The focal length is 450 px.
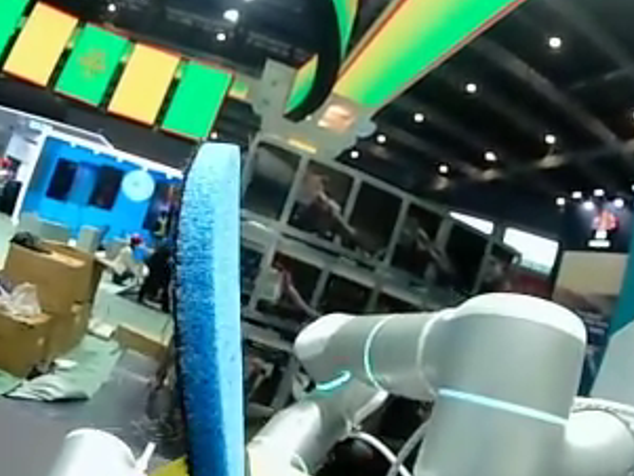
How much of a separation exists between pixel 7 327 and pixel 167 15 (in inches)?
229.18

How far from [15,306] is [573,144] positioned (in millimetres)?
7430

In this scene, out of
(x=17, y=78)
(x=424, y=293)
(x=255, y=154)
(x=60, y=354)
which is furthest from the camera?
(x=17, y=78)

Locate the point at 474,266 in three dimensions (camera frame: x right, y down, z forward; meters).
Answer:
(0.942, 0.149, 2.535)

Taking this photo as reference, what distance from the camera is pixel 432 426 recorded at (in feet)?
1.084

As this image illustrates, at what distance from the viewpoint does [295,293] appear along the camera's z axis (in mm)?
2318

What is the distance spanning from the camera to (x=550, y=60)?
192.43 inches

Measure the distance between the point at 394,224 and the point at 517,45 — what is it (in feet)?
13.585

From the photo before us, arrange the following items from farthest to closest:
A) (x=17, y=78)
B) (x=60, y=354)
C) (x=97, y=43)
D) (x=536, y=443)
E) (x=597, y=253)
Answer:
(x=597, y=253), (x=97, y=43), (x=17, y=78), (x=60, y=354), (x=536, y=443)

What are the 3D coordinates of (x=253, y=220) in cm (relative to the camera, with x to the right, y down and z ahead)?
(-31.9, -9.2, 225.2)

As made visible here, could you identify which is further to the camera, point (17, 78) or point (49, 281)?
point (17, 78)

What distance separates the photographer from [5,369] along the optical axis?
220.0 cm

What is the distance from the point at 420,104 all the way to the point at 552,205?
2.900 meters

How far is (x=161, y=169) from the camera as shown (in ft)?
20.502

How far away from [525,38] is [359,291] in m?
4.419

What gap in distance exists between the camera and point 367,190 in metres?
2.390

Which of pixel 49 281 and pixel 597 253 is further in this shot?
pixel 597 253

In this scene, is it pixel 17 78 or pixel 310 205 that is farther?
pixel 17 78

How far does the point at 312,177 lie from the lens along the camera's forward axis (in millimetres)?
2319

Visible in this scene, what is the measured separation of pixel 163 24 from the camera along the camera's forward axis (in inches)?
246.75

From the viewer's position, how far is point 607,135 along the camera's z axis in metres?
5.533

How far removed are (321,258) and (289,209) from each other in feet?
0.987

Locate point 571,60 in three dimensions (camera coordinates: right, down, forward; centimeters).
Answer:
(328.0, -229.8, 466.7)
